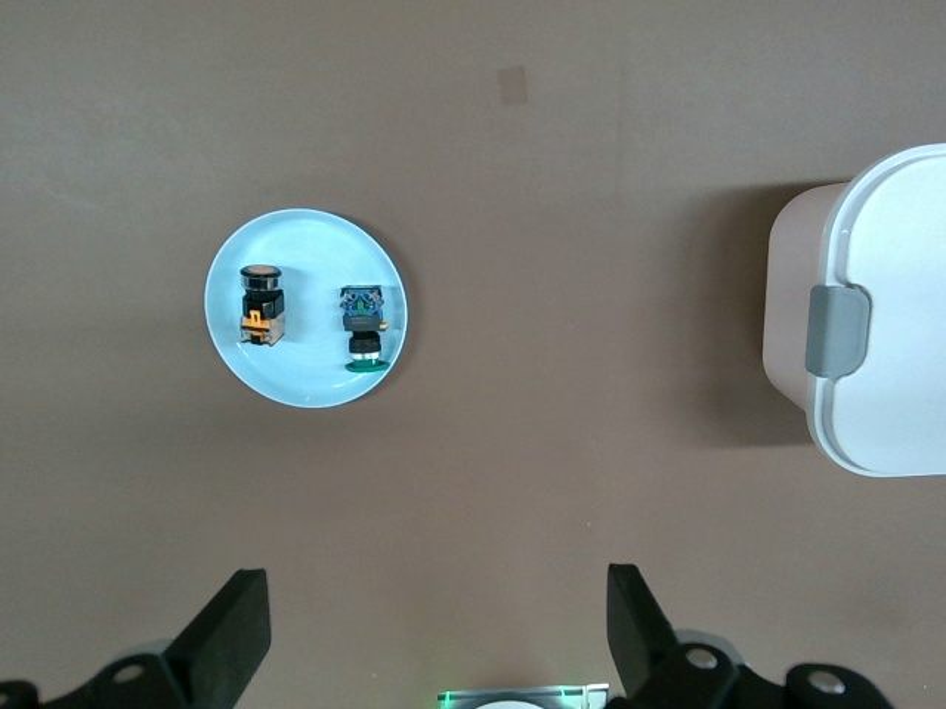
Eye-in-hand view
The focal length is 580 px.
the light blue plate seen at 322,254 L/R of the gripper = left
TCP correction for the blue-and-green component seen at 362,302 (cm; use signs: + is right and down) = [-9.3, -8.4]
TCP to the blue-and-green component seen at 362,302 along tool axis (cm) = 35.8
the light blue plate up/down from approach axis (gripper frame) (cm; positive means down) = -12.8
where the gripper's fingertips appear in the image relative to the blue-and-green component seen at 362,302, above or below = below
